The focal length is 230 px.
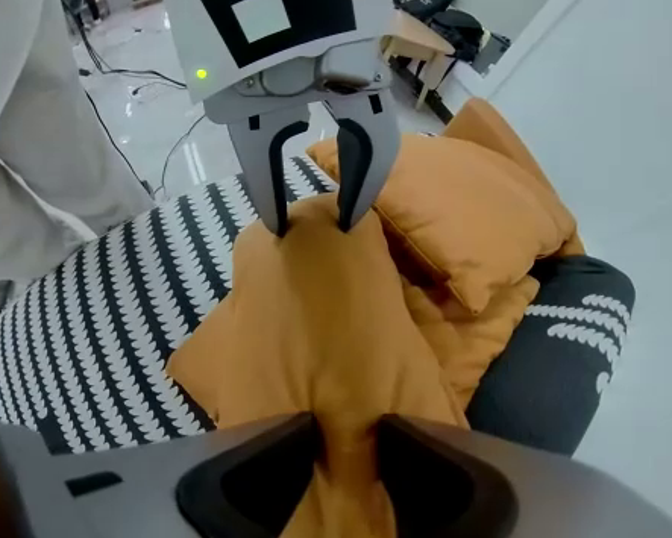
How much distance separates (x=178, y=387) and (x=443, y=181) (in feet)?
1.689

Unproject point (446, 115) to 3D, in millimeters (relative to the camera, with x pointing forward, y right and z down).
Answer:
(1302, 700, -1024)

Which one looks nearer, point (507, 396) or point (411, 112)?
point (507, 396)

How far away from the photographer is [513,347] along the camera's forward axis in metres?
0.290

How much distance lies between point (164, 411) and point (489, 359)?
1.658ft

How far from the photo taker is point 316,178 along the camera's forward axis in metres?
0.493

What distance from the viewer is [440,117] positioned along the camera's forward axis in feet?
4.412

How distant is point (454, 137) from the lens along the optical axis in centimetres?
63.4

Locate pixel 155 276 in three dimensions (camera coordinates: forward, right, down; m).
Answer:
(0.360, -0.326, 0.004)

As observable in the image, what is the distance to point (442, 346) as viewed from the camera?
9.02 inches

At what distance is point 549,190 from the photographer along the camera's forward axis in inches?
18.67

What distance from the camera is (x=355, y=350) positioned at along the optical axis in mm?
105

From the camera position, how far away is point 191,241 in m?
0.397

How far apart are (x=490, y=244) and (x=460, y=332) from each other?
10.6cm

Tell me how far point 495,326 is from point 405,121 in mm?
1416

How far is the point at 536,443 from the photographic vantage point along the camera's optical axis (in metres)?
0.146

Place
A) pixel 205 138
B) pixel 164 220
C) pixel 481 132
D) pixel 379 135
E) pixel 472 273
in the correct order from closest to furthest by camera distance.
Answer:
pixel 379 135, pixel 472 273, pixel 164 220, pixel 481 132, pixel 205 138

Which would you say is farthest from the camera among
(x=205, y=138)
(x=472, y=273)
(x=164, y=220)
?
(x=205, y=138)

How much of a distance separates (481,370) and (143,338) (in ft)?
1.703

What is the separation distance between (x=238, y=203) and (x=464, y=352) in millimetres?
459

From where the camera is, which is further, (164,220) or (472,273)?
(164,220)

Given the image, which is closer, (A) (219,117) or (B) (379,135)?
(A) (219,117)

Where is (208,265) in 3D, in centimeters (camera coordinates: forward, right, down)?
(38.6, -22.7, -1.0)
